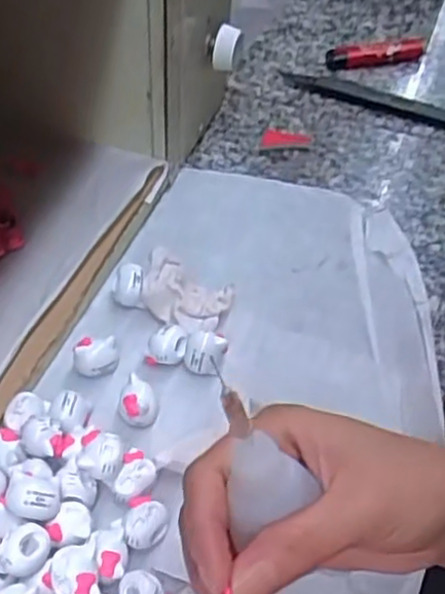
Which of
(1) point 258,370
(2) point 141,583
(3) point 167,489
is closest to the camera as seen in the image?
(2) point 141,583

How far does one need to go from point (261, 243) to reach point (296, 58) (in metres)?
0.248

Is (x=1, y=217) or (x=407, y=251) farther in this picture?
(x=407, y=251)

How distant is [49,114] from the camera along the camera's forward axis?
0.488 meters

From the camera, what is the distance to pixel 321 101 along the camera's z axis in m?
0.617

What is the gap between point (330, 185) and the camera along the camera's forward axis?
0.536m

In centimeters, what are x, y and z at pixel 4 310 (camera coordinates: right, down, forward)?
(-13.0, 0.9, 40.3)

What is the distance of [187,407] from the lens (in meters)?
0.392

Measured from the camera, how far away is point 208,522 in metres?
0.206

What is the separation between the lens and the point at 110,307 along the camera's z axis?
0.430 meters

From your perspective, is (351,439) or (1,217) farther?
(1,217)

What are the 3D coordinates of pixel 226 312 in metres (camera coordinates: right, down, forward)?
(0.001, 0.012, 0.425)

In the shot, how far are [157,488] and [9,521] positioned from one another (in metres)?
0.076

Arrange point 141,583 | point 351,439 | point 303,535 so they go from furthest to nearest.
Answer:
point 141,583
point 351,439
point 303,535

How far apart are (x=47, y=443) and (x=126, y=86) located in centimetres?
24.3

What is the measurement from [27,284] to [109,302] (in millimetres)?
51

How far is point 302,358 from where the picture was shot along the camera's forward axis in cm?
41.6

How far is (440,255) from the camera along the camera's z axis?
0.497 metres

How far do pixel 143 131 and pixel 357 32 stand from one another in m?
0.314

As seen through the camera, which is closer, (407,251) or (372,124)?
(407,251)

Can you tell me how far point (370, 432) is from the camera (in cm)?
24.4

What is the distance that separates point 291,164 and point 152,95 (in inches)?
5.12

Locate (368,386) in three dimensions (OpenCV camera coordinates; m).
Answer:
(0.085, 0.055, 0.412)
